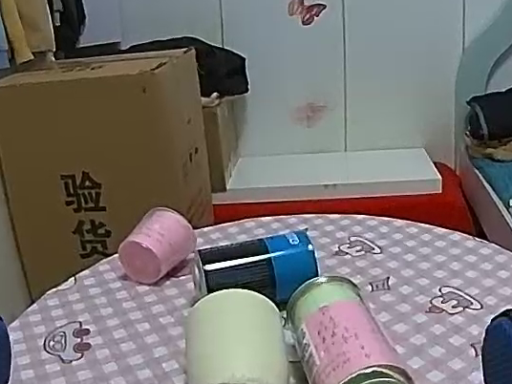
xyz of the small pink cup relative to the camera, in mm, axes x right, y down, z forward.
-88, 103, 623

